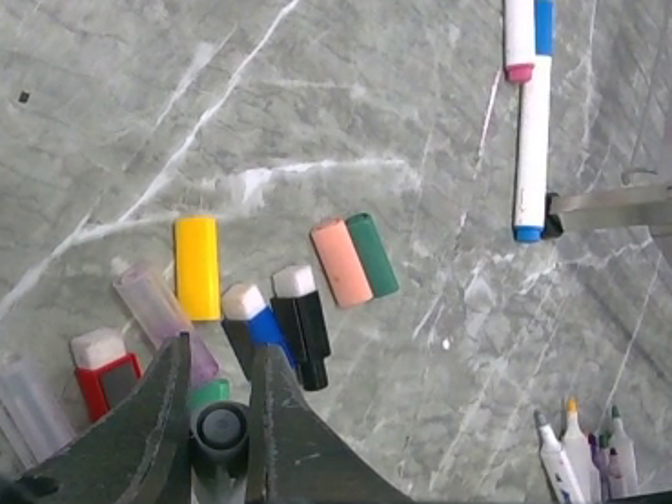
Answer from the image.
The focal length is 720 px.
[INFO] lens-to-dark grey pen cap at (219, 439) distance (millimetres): 113
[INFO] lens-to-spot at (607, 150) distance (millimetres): 435
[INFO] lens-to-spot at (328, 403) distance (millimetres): 253
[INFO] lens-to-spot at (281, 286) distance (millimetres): 231
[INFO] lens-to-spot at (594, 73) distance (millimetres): 427
